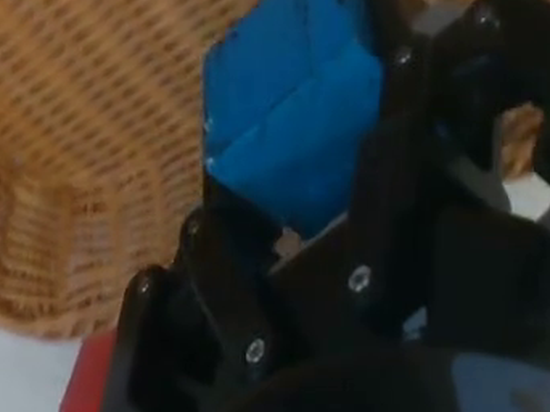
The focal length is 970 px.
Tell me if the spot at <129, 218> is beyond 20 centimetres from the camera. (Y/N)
Y
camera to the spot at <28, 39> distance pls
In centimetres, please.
Roughly 34.1 centimetres.
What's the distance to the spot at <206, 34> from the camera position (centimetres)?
The camera is 33.4 centimetres from the spot at <206, 34>.
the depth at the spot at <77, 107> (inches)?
Somewhere near 14.1 inches.
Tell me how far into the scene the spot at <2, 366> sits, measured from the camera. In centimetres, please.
48.9 centimetres from the camera.
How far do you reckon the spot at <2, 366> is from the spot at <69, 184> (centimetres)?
About 14.8 centimetres apart.
